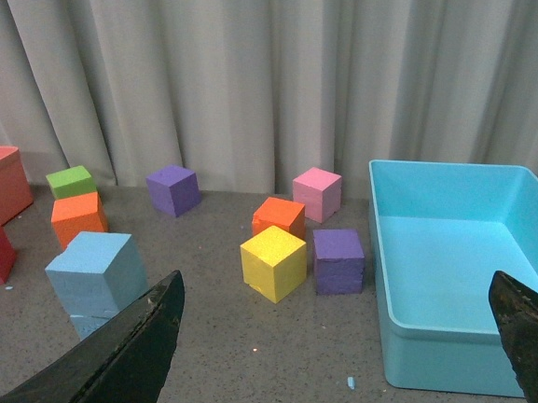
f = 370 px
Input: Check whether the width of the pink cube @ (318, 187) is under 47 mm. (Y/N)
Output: N.
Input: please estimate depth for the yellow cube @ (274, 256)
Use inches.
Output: The z-distance from the camera to the yellow cube @ (274, 256) is 18 in.
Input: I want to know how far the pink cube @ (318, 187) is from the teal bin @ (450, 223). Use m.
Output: The segment joining the pink cube @ (318, 187) and the teal bin @ (450, 223) has a length of 0.23 m.
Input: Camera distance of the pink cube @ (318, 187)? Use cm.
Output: The camera sees the pink cube @ (318, 187) at a depth of 60 cm.
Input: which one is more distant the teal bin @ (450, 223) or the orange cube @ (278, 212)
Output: Of the teal bin @ (450, 223) and the orange cube @ (278, 212), the camera is farther from the teal bin.
